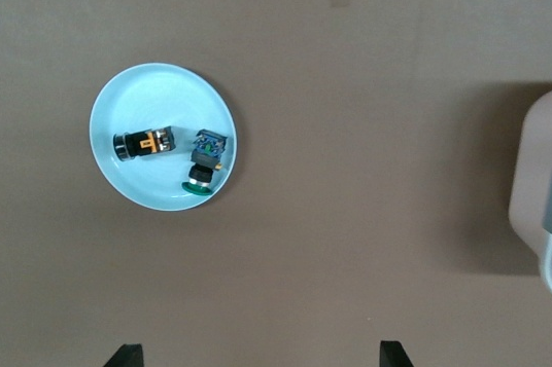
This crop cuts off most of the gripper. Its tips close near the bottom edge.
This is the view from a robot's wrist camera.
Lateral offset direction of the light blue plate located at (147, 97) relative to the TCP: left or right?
Left.
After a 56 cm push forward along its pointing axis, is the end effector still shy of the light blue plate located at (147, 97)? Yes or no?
No.
